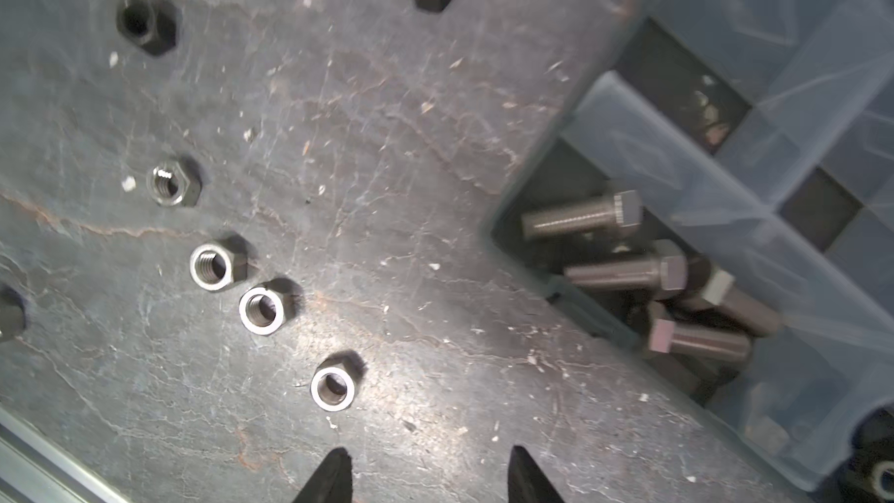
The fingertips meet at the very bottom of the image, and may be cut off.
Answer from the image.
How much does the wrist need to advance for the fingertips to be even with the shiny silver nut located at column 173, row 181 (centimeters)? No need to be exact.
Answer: 12 centimeters.
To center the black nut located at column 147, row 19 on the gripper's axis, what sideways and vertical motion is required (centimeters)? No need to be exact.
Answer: Left 14 centimeters and up 12 centimeters.
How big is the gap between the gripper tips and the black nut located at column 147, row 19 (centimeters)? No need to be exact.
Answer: 24 centimeters.
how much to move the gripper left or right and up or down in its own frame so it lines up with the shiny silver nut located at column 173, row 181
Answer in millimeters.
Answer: Left 137 millimeters and up 53 millimeters.
